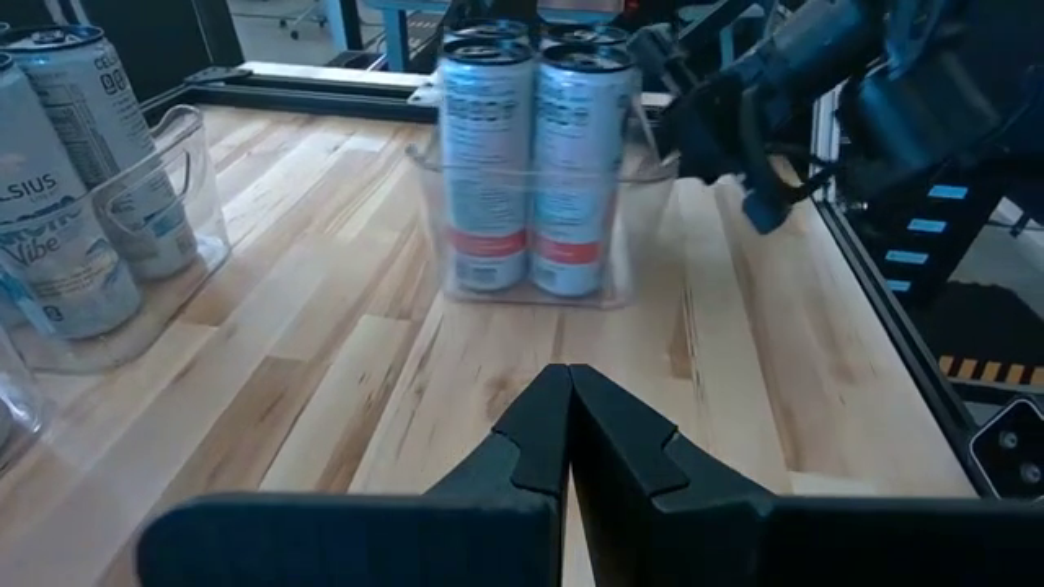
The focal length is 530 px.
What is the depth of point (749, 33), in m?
0.539
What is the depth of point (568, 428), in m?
0.078
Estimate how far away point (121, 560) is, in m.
0.228
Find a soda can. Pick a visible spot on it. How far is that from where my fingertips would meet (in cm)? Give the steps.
Where the fingertips would meet: pixel (574, 391), depth ~ 11.0 cm
Soda can: pixel (584, 79), depth ~ 28.6 cm
Ahead = object depth - fingertip depth = 28.6 - 11.0 = 17.6 cm
Right of the fingertips ~ 2.2 cm
Down from the fingertips ~ -13.8 cm
Distance = sqrt(ahead**2 + right**2 + down**2) = sqrt(17.6**2 + 2.2**2 + (-13.8)**2) = 22.5 cm
